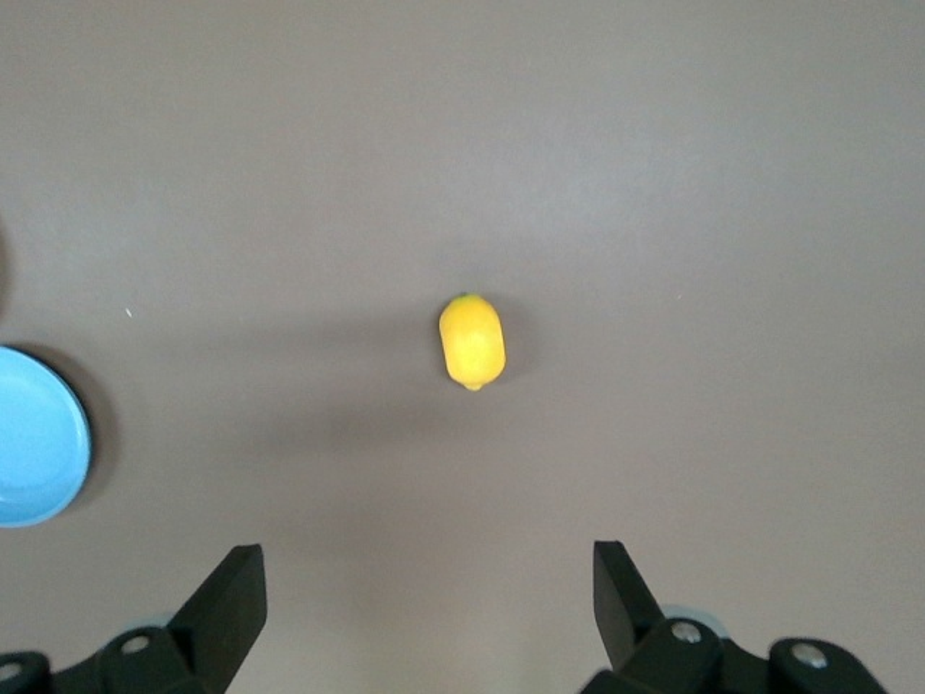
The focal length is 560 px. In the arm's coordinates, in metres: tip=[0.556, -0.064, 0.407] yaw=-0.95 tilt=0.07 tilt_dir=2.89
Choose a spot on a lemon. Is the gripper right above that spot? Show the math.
Lemon: pixel (470, 324)
Where the gripper would land: (471, 355)
Error right in the picture ~ 0.000 m
Error up in the picture ~ 0.027 m
Picture right, in the arm's axes = (cos(yaw), sin(yaw)) = (cos(-0.95), sin(-0.95)) = (0.582, -0.813)
Picture up, in the arm's axes = (-sin(yaw), cos(yaw)) = (0.813, 0.582)
Move = error right * picture right + error up * picture up = 0.000 * (0.582, -0.813) + 0.027 * (0.813, 0.582) = (0.022, 0.016) m
Goal = tip + move = (0.556, -0.064) + (0.022, 0.016) = (0.578, -0.048) m
Length of the move = sqrt(0.022**2 + 0.016**2) = 0.027 m
Lined up (within 0.02 m)? 0.027 >= 0.02, so no
